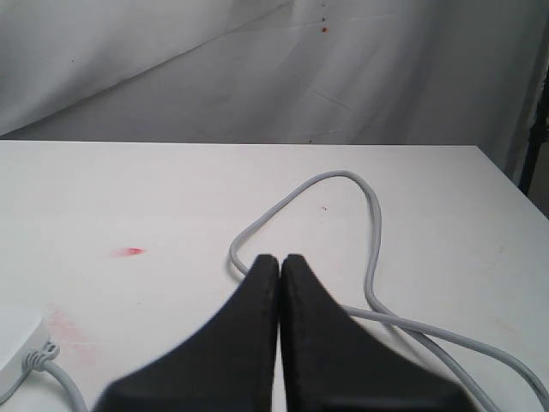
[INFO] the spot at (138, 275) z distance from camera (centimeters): 40.8
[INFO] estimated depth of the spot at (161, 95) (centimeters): 92.0
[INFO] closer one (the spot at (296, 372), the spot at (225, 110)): spot at (296, 372)
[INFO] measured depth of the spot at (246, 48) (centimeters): 88.3
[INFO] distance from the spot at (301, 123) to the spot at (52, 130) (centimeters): 55.6
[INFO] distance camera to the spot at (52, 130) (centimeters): 94.9
